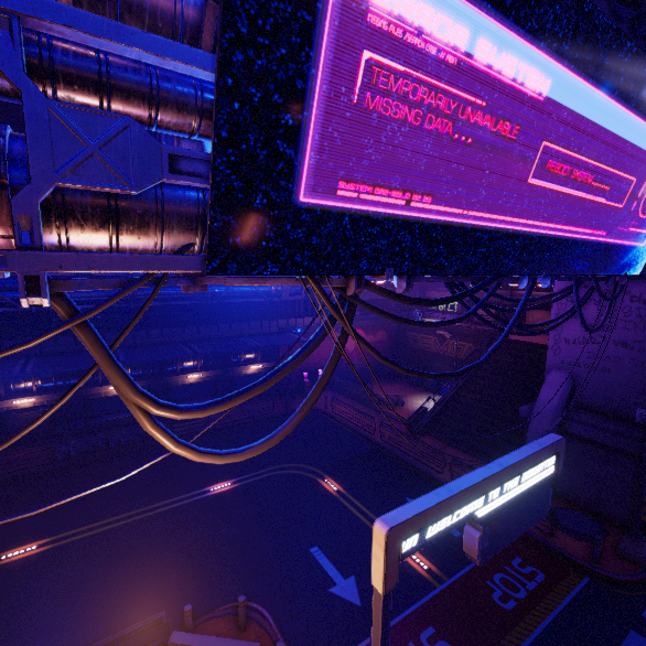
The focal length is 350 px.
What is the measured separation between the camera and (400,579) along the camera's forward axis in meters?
12.8

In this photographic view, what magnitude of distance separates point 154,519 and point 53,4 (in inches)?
698

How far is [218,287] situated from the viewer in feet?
84.1

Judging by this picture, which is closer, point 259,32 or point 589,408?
point 259,32

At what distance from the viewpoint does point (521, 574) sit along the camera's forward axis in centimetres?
1316

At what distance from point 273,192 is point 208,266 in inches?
44.5

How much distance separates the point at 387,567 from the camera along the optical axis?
4.95m

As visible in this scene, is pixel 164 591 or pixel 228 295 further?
pixel 228 295

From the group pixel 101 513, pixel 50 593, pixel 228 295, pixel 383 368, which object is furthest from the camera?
pixel 383 368

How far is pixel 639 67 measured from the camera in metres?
6.87

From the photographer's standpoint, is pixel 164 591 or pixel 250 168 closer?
pixel 250 168

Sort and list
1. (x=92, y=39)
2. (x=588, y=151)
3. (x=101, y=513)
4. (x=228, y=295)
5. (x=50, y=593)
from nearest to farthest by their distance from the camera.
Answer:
1. (x=92, y=39)
2. (x=588, y=151)
3. (x=50, y=593)
4. (x=101, y=513)
5. (x=228, y=295)

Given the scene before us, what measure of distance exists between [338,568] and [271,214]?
13.9 meters

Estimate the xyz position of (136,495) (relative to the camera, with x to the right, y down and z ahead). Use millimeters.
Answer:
(-9216, 8496, 17115)

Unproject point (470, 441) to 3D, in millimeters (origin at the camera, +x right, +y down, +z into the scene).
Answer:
(9011, 7273, 21928)

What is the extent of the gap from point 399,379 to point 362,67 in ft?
111

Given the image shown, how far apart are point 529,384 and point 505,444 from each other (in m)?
5.30

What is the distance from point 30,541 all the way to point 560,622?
1964 cm

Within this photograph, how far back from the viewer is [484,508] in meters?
6.33

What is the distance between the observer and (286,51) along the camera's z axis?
350cm

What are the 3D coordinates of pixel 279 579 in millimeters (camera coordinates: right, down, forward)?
(-1578, 9223, 12656)

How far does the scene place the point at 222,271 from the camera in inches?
162

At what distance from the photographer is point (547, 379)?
1762 cm
